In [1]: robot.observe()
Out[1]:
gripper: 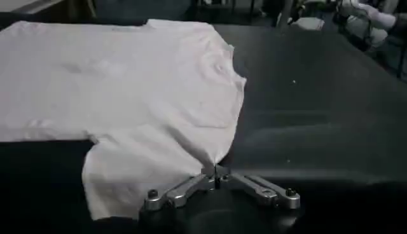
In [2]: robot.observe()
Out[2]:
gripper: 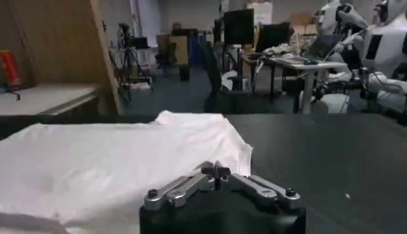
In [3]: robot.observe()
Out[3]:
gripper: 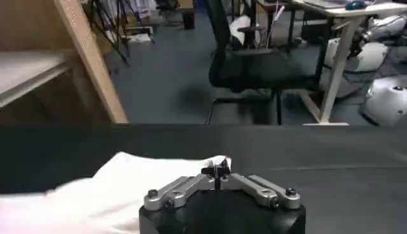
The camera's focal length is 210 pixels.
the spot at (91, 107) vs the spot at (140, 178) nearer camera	The spot at (140, 178)
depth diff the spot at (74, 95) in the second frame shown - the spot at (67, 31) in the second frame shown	-27 cm
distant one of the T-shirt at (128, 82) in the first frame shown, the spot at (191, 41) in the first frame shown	The spot at (191, 41) in the first frame shown
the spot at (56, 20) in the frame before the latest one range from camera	132 cm
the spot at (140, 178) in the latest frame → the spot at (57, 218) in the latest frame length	10 cm
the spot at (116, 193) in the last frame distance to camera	26 cm
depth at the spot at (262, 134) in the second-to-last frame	50 cm
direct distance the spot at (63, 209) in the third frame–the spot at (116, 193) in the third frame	6 cm
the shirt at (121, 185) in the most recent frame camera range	28 cm
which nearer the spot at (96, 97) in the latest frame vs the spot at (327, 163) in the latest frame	The spot at (327, 163) in the latest frame
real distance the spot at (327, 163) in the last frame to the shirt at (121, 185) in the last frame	28 cm
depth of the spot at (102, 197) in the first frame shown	21 cm
